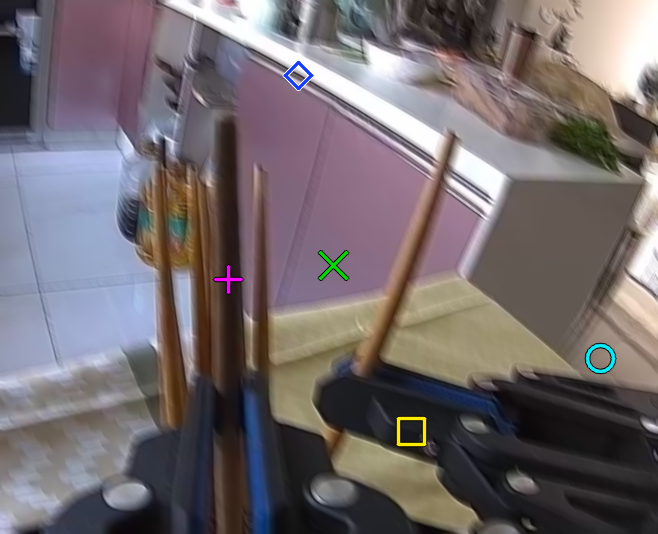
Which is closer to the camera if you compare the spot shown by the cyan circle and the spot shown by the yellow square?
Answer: The spot shown by the yellow square.
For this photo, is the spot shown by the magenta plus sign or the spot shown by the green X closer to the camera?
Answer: The spot shown by the magenta plus sign.
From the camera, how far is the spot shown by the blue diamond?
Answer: Approx. 1099 mm.
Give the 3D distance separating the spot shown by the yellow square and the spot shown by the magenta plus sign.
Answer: Approx. 67 mm.
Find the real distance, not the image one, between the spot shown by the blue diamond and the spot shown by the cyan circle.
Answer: Approx. 2464 mm.
